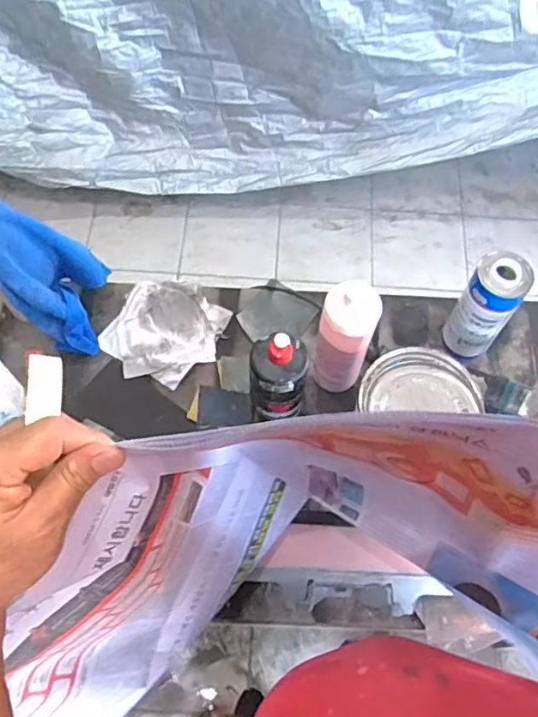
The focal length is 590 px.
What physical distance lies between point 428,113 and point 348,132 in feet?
0.86

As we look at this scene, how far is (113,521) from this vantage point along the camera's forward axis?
371 millimetres

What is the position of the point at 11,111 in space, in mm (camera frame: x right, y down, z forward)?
(-786, -748, 1875)

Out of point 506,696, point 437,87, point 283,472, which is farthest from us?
point 437,87

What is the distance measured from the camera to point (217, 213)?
2.10m

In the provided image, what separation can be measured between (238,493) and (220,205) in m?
1.65

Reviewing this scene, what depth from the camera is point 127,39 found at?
1.78m

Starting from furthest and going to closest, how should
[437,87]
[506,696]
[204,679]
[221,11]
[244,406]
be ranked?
[437,87]
[221,11]
[204,679]
[244,406]
[506,696]

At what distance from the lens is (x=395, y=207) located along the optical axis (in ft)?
7.23

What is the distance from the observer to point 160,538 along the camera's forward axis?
0.44 meters

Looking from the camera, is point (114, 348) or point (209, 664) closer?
point (114, 348)

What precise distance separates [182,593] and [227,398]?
0.46 meters

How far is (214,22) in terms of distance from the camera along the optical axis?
5.612 feet

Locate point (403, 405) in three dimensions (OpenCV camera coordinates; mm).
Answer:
(180, 64, 778)

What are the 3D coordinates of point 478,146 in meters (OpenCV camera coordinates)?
(0.665, -0.667, 1.913)

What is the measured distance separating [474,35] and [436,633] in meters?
1.56

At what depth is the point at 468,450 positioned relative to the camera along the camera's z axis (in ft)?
1.11

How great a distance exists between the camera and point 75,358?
103.9 centimetres

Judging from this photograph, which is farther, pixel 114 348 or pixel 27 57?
pixel 27 57

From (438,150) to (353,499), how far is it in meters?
1.69

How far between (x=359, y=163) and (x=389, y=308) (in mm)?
1024

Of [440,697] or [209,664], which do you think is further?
[209,664]

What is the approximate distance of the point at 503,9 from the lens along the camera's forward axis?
1.63 meters
